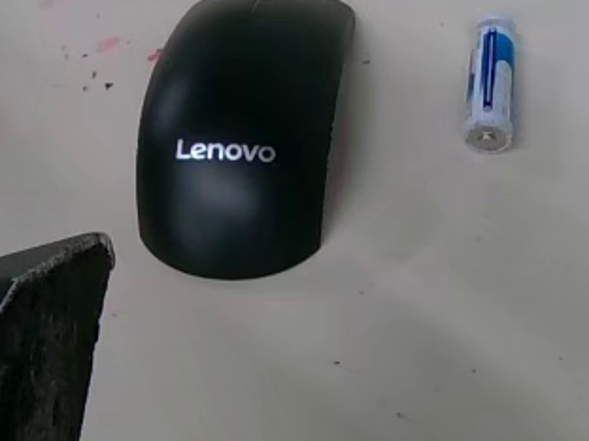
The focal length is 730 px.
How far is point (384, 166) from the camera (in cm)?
21.1
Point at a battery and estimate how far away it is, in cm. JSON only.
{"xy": [493, 59], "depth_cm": 21.8}
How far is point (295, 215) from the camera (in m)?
0.191
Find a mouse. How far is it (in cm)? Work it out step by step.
Position in the image: (238, 115)
Endpoints: (140, 115), (330, 145)
Apparent size = √((330 − 140)² + (145 − 115)²) = 192 px
Physical size ≈ 5.3 cm
Depth = focal length × physical size / apparent size = 730 × 5.3 / 192 = 20.2 cm
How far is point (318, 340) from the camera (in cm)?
18.1
